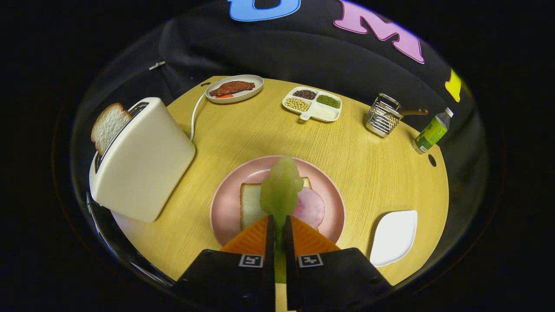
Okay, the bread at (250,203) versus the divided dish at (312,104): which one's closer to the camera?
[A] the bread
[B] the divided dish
A
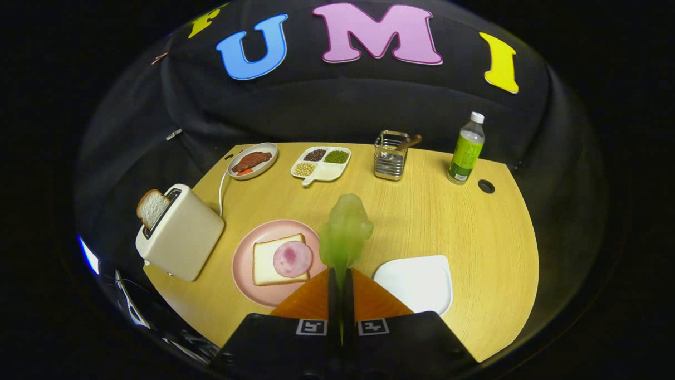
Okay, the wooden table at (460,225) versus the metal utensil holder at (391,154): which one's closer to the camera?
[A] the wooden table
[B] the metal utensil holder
A
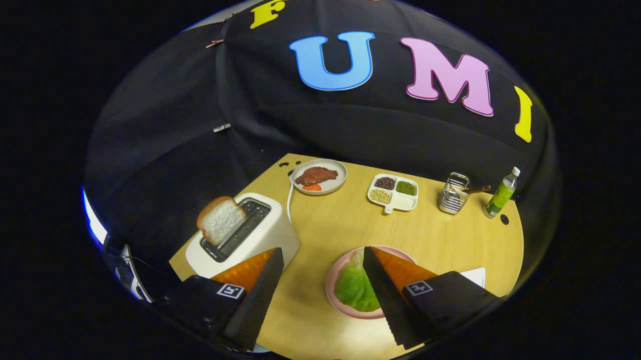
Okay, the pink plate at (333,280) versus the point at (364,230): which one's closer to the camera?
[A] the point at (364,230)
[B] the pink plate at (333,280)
B
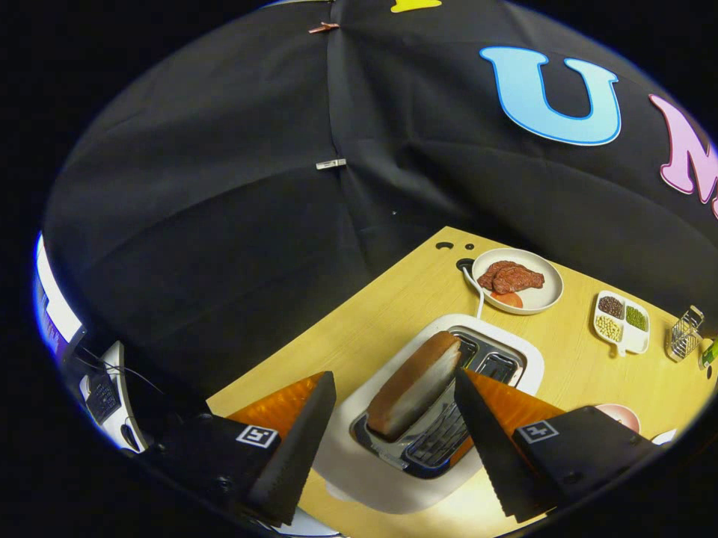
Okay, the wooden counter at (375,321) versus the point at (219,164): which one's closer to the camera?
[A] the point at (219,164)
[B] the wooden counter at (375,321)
B
